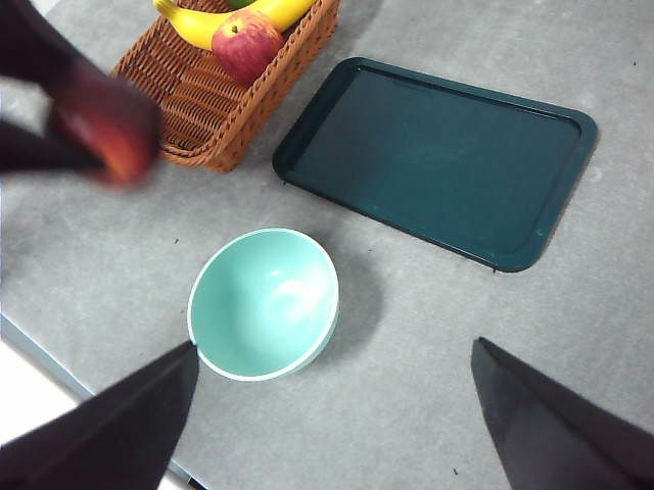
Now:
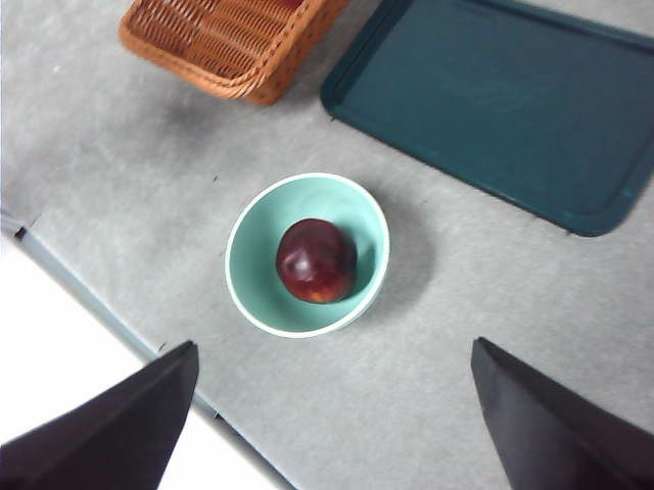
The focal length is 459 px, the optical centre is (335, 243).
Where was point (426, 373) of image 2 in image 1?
[380, 408]
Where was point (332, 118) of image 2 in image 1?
[284, 182]
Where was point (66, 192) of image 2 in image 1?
[29, 262]
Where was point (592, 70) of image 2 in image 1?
[502, 133]
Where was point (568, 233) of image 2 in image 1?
[494, 270]
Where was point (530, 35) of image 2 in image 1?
[449, 106]
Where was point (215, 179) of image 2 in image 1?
[176, 241]
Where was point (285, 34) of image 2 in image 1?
[239, 110]
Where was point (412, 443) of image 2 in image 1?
[370, 478]
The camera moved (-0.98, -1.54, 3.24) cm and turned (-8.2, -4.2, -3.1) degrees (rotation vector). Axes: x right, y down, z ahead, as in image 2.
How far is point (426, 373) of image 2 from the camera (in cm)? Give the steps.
Same point in image 1: (380, 408)
Lens distortion: small
Corrected for the turn = (380, 408) rotated by (8.2, 4.2, 3.1) degrees = (405, 341)
Parallax in y = 341 - 373 = -32 px
Pixels from centre = 341 - 243 = 98 px
Depth = (focal length × move down - pixels from centre × move ahead) / parallax = (459 × (-1.54) - 98 × 3.24) / (-32) = (-706.86 - 317.52) / (-32) = -1024.38 / (-32) = 32.0 cm
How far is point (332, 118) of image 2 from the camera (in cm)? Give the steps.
Same point in image 1: (284, 182)
Lens distortion: small
Corrected for the turn = (284, 182) rotated by (8.2, 4.2, 3.1) degrees = (322, 112)
Parallax in x = 322 - 332 = -10 px
Pixels from centre = 322 - 335 = -13 px
Depth = (focal length × move right - pixels from centre × move ahead) / parallax = (459 × (-0.98) - (-13) × 3.24) / (-10) = (-449.82 - (-42.12)) / (-10) = -407.7 / (-10) = 40.8 cm
